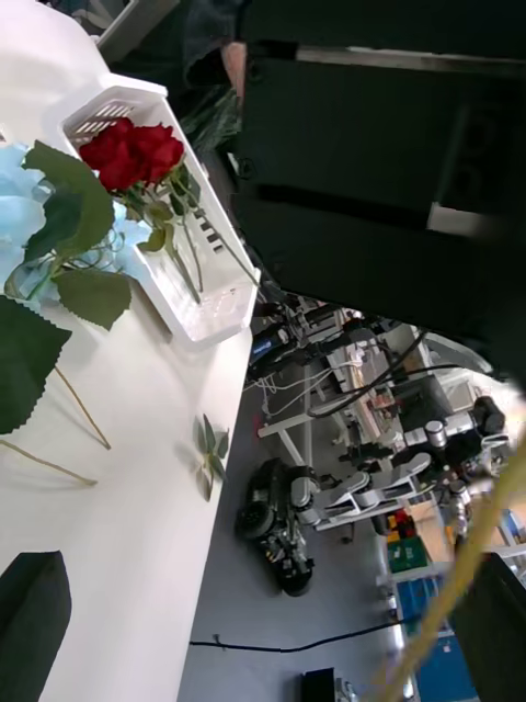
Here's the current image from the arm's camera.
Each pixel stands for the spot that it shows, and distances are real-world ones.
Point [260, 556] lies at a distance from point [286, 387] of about 1.4 m.
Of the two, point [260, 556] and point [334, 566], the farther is point [334, 566].
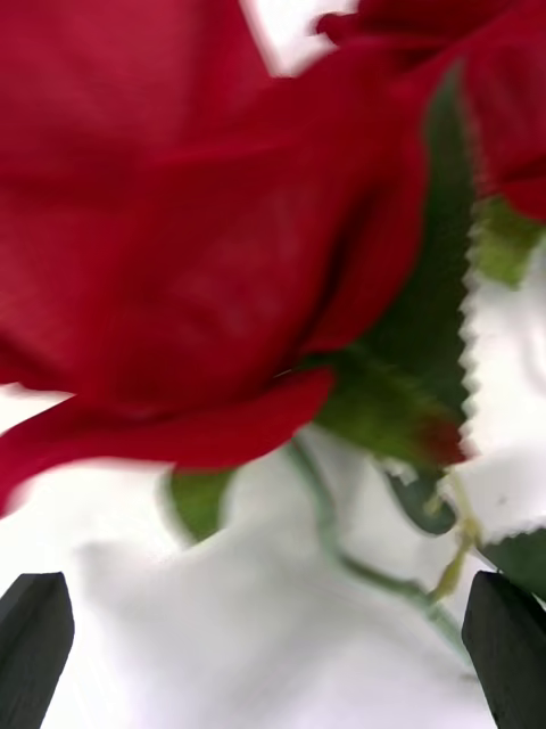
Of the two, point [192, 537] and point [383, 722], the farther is point [383, 722].
